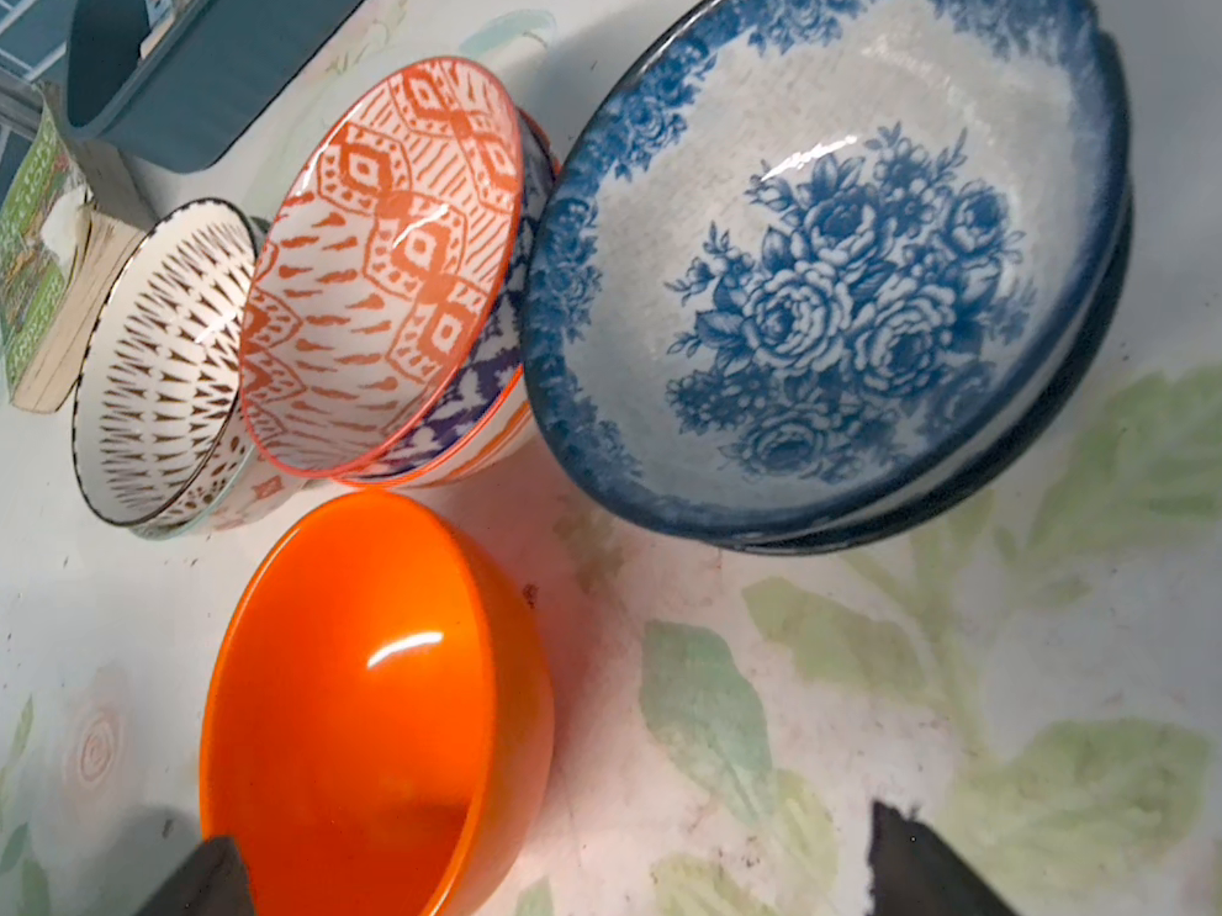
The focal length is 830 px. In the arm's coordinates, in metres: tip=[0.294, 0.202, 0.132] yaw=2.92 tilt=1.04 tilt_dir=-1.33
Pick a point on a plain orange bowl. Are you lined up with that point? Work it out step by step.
Plain orange bowl: pixel (377, 723)
Spot straight below the gripper: (887, 829)
Offset right in the picture ≈ -0.147 m
Offset up in the picture ≈ 0.024 m
Picture right, in the arm's axes = (cos(yaw), sin(yaw)) = (cos(2.92), sin(2.92)) = (-0.976, 0.220)
Picture up, in the arm's axes = (-sin(yaw), cos(yaw)) = (-0.220, -0.976)
Move = offset right · picture right + offset up · picture up = -0.147 · (-0.976, 0.220) + 0.024 · (-0.220, -0.976) = (0.138, -0.056) m
Target = tip + move = (0.294, 0.202) + (0.138, -0.056) = (0.432, 0.146) m
Distance to move = √(0.138² + (-0.056)²) = 0.149 m
Lined up (within 0.02 m)? 0.149 ≥ 0.02, so no
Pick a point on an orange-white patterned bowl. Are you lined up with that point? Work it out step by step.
Orange-white patterned bowl: pixel (386, 255)
Spot straight below the gripper: (887, 829)
Offset right in the picture ≈ -0.129 m
Offset up in the picture ≈ 0.165 m
Picture right, in the arm's axes = (cos(yaw), sin(yaw)) = (cos(2.92), sin(2.92)) = (-0.976, 0.220)
Picture up, in the arm's axes = (-sin(yaw), cos(yaw)) = (-0.220, -0.976)
Move = offset right · picture right + offset up · picture up = -0.129 · (-0.976, 0.220) + 0.165 · (-0.220, -0.976) = (0.090, -0.189) m
Target = tip + move = (0.294, 0.202) + (0.090, -0.189) = (0.384, 0.013) m
Distance to move = √(0.090² + (-0.189)²) = 0.209 m
Lined up (within 0.02 m)? 0.209 ≥ 0.02, so no
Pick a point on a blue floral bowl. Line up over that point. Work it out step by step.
Blue floral bowl: pixel (830, 229)
Spot straight below the gripper: (887, 829)
Offset right in the picture ≈ 0.016 m, ignoring height (the point only appears left of the landing spot because of the viewpoint)
Offset up in the picture ≈ 0.124 m
Picture right, in the arm's axes = (cos(yaw), sin(yaw)) = (cos(2.92), sin(2.92)) = (-0.976, 0.220)
Picture up, in the arm's axes = (-sin(yaw), cos(yaw)) = (-0.220, -0.976)
Move = offset right · picture right + offset up · picture up = 0.016 · (-0.976, 0.220) + 0.124 · (-0.220, -0.976) = (-0.043, -0.118) m
Target = tip + move = (0.294, 0.202) + (-0.043, -0.118) = (0.251, 0.084) m
Distance to move = √((-0.043)² + (-0.118)²) = 0.126 m
Lined up before moving (within 0.02 m)? 0.126 ≥ 0.02, so no
